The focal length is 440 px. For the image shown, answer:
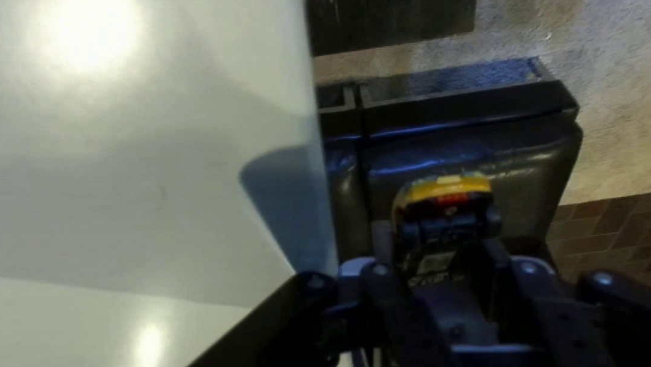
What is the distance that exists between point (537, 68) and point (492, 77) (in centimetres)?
12.6

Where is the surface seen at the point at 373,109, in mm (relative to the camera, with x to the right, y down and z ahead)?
(137, -211, 1257)

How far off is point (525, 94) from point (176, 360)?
1.214 meters

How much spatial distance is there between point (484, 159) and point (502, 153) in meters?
0.046

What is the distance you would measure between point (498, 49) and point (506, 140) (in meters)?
0.322

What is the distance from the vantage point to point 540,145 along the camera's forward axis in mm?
1067

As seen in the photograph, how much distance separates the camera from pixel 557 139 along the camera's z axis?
3.499ft

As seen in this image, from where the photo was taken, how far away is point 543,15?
3.909 ft

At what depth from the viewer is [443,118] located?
1.174 m

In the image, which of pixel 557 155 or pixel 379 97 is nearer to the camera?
pixel 557 155

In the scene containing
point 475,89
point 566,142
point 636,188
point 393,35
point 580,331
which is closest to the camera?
point 580,331

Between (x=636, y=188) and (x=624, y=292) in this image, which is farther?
(x=636, y=188)

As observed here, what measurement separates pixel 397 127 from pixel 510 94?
0.326 m

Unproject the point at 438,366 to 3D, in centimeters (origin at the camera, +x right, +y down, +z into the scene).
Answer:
(2.1, 3.3, 7.8)

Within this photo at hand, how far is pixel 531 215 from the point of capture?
3.962 feet

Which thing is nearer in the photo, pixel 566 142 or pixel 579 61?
pixel 566 142

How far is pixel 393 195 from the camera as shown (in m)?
1.180

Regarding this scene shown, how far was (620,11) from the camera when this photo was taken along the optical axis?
3.893 feet

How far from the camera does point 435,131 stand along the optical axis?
45.70 inches

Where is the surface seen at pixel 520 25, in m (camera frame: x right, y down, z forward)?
(0.541, -0.438, 1.209)

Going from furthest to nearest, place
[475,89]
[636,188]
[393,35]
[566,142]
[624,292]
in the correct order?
[636,188]
[475,89]
[566,142]
[393,35]
[624,292]

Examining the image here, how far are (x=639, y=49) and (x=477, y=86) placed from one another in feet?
1.560

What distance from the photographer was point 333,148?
1199 millimetres
